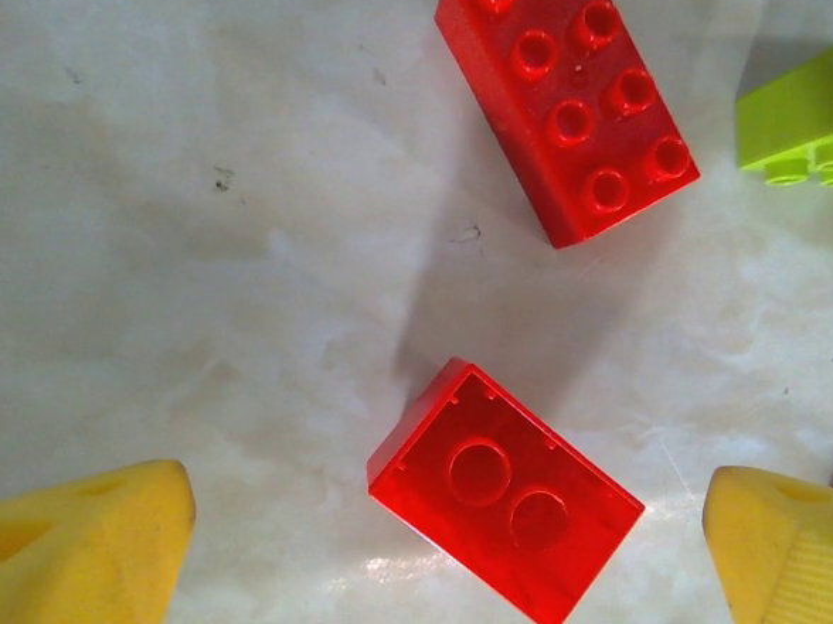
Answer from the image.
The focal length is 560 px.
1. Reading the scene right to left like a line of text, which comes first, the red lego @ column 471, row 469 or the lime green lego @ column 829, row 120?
The lime green lego
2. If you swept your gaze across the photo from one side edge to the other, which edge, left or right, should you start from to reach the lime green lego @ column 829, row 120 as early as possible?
Right
